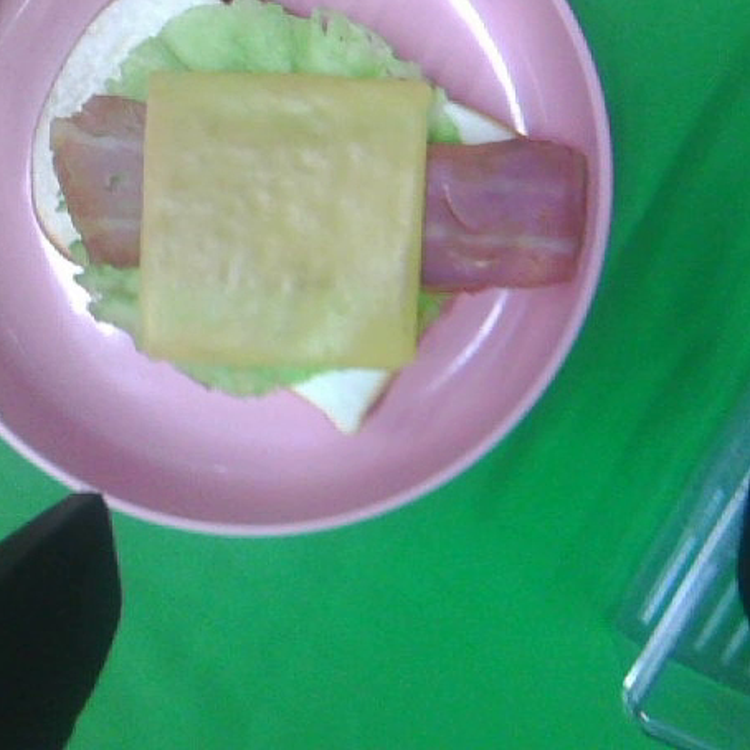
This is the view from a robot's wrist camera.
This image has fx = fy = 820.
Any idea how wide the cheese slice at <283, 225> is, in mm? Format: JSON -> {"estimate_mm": 79}
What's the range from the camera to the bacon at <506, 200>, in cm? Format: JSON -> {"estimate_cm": 24.7}
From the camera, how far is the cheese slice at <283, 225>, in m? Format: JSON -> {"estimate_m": 0.238}
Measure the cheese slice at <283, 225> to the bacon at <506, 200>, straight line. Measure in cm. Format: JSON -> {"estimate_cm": 6.6}
